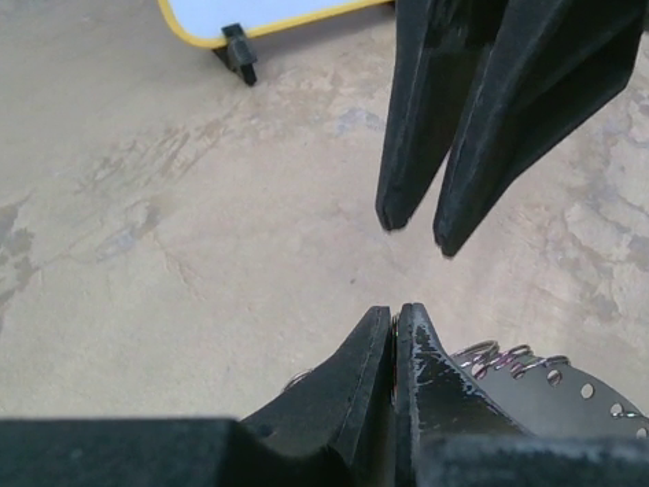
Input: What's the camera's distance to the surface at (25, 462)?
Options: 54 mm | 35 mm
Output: 35 mm
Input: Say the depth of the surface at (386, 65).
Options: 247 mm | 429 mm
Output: 429 mm
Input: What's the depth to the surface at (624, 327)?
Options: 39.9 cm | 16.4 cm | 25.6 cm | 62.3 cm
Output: 25.6 cm
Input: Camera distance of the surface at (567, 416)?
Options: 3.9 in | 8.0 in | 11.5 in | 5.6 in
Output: 5.6 in
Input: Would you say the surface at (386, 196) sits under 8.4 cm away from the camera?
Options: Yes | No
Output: No
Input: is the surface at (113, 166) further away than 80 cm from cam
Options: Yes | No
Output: No
